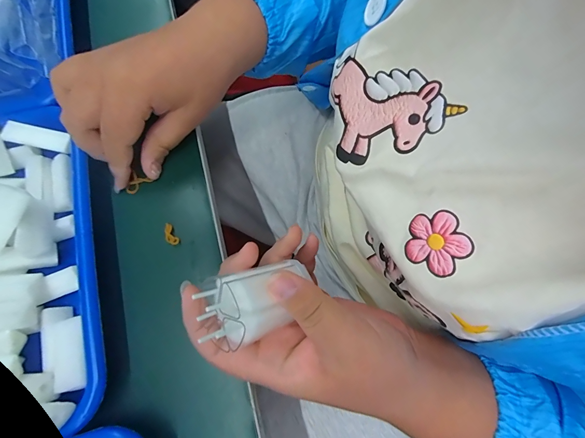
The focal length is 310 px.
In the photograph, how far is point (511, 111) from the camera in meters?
0.15

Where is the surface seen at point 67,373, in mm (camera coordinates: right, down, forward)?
(-143, 98, 197)

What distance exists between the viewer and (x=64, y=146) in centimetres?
25.4

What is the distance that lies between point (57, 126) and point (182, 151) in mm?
102

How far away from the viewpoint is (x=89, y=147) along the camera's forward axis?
0.24 metres

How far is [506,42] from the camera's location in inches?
6.11

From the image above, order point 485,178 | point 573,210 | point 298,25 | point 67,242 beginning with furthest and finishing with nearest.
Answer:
point 298,25, point 67,242, point 485,178, point 573,210

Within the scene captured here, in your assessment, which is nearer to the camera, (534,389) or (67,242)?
(534,389)

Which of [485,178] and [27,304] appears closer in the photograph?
[485,178]

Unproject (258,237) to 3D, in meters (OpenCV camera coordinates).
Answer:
(-0.054, 0.030, 0.486)

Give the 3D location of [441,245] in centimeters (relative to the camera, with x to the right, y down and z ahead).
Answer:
(8.2, 1.4, 17.1)

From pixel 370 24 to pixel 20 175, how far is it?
296mm

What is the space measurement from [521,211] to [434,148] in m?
0.05

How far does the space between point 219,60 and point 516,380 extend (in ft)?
1.04

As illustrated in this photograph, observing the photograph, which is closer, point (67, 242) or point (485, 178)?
point (485, 178)

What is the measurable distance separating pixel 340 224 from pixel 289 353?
0.492 feet

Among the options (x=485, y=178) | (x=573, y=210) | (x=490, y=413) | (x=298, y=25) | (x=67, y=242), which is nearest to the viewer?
(x=573, y=210)

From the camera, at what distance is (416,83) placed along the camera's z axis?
186 millimetres

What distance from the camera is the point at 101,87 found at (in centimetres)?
20.9

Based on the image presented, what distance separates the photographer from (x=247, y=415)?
21.2cm

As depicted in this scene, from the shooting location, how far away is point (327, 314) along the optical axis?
0.537 ft

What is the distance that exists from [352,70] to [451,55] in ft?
0.18

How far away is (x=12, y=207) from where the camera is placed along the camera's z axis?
0.678 feet
